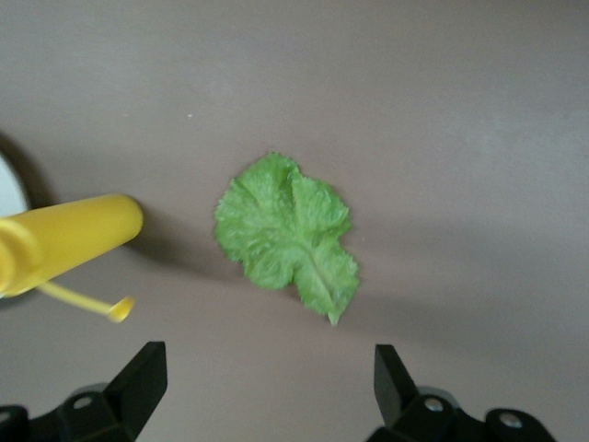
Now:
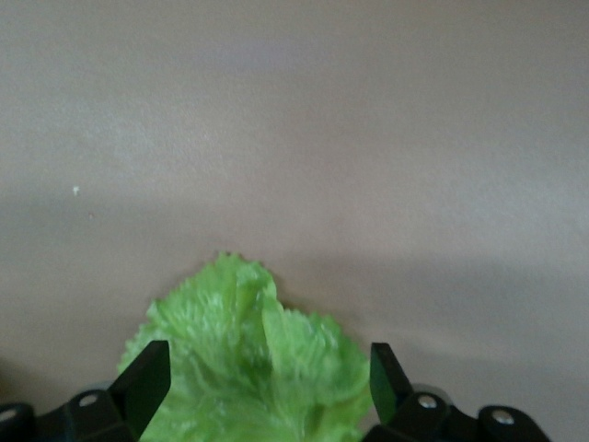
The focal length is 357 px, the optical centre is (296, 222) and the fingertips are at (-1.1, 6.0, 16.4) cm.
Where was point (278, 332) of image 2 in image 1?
[300, 189]
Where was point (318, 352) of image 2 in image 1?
[319, 199]
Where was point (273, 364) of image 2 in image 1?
[297, 207]
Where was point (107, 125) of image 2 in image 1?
[206, 79]
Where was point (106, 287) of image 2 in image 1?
[207, 169]
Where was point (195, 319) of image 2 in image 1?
[258, 184]
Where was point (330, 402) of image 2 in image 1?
[325, 227]
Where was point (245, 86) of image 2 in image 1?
[281, 58]
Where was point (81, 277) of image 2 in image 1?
[193, 163]
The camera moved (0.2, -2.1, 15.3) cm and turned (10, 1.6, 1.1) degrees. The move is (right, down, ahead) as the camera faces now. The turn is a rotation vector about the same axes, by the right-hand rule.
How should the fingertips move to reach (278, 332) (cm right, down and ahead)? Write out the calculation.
Match in image 1: (300, 189)
Lens distortion: small
With the camera's turn undone = (300, 189) rotated by (-10, -1.6, -1.1) degrees = (290, 251)
Parallax in y = 251 - 332 = -81 px
Pixels from centre = 251 - 222 = 29 px
Depth = (focal length · move down - pixels from centre · move ahead) / parallax = (357 · (-2.1) - 29 · 15.3) / (-81) = (-749.7 - 443.7) / (-81) = -1193.4 / (-81) = 14.7 cm
Right of the camera = (x - centre x) · depth / focal length = (278 - 296) · 14.7 / 357 = -0.7 cm
Down from the camera = (y - centre y) · depth / focal length = (332 - 222) · 14.7 / 357 = 4.5 cm
From the fingertips = (right, down, depth) - fingertips = (-0.7, 4.5, 14.7) - (-1.1, 6.0, 16.4) = (0.4, -1.5, -1.7) cm
Is that point where the fingertips would close? maybe
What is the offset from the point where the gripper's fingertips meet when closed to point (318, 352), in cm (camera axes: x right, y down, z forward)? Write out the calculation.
Match in image 1: (319, 199)
Lens distortion: small
With the camera's turn undone = (319, 199) rotated by (-10, -1.6, -1.1) degrees = (309, 261)
Parallax in y = 261 - 352 = -91 px
Pixels from centre = 261 - 222 = 39 px
Depth = (focal length · move down - pixels from centre · move ahead) / parallax = (357 · (-2.1) - 39 · 15.3) / (-91) = (-749.7 - 596.7) / (-91) = -1346.4 / (-91) = 14.8 cm
Right of the camera = (x - centre x) · depth / focal length = (318 - 296) · 14.8 / 357 = 0.9 cm
Down from the camera = (y - centre y) · depth / focal length = (352 - 222) · 14.8 / 357 = 5.4 cm
From the fingertips = (right, down, depth) - fingertips = (0.9, 5.4, 14.8) - (-1.1, 6.0, 16.4) = (2.0, -0.6, -1.6) cm
Is that point where the fingertips would close? maybe
